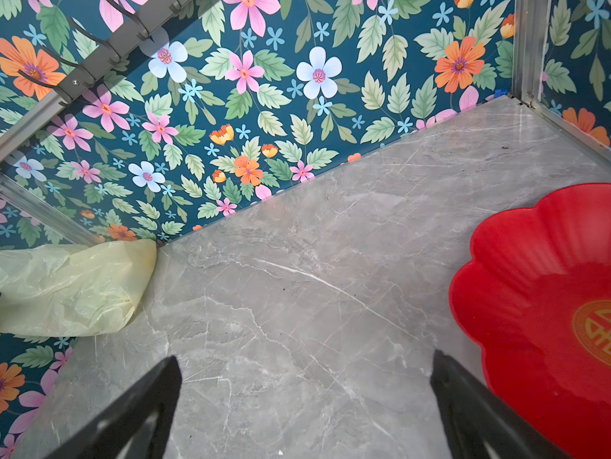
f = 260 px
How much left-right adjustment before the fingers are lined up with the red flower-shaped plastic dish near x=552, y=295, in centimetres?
right 25.9
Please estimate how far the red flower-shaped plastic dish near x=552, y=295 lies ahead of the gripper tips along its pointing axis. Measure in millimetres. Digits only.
146
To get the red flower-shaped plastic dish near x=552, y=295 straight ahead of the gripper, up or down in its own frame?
down
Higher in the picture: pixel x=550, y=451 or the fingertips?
the fingertips
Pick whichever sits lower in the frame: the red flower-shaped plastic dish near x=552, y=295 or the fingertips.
the fingertips
